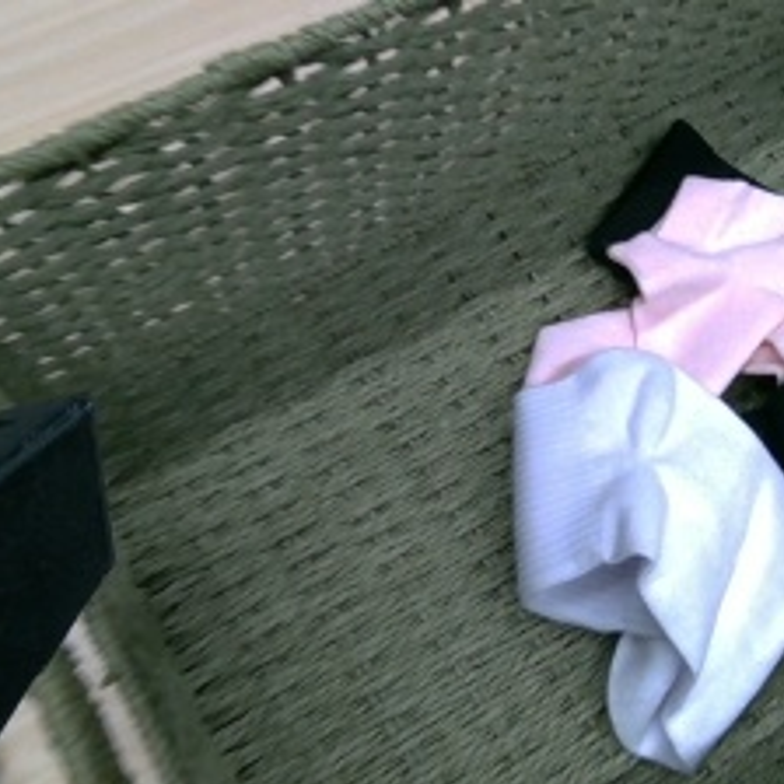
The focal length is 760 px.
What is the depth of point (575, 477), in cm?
24.6
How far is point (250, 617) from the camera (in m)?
0.26
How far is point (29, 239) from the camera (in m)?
0.20
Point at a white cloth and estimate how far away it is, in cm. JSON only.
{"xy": [677, 551], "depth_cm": 22.8}
